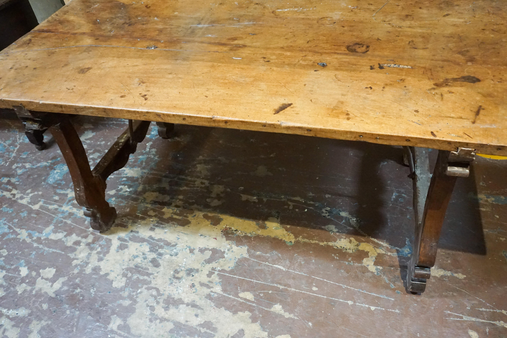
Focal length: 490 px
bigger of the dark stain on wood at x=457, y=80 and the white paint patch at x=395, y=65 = The dark stain on wood
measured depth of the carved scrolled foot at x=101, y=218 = 6.5 ft
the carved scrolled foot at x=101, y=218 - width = 0.4 ft
